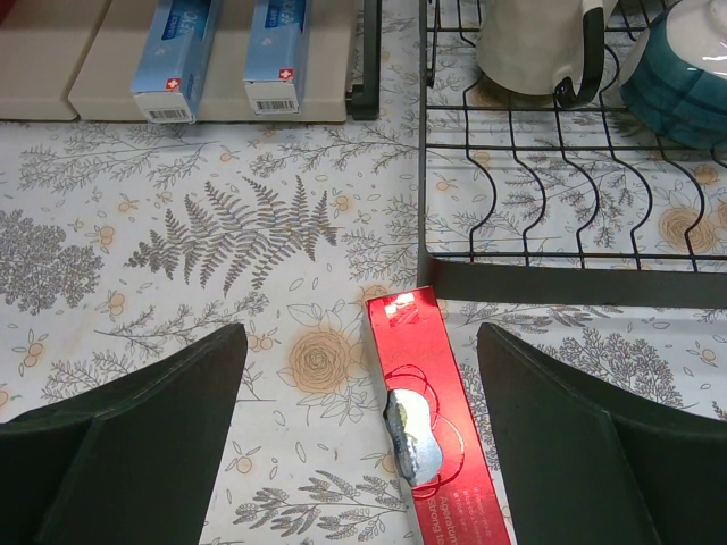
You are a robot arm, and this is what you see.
(1) Measure how far the cream board at column 99, row 95 is from the gripper's fingertips. A rough figure will do. Use a full sentence.
Solution: The gap from the gripper tips to the cream board at column 99, row 95 is around 34 centimetres.
(2) Give me the depth of the red toothpaste carton at column 452, row 505. A rough figure will do. Use a full sentence.
Solution: In camera coordinates, the red toothpaste carton at column 452, row 505 has a depth of 21 centimetres.
(3) Measured only along the gripper's pointing direction, how far away from the fingertips is the blue carton at column 167, row 85? A rough figure will do. Use a full sentence.
Solution: Looking down the gripper's axis, the fingertips are behind the blue carton at column 167, row 85 by 22 centimetres.
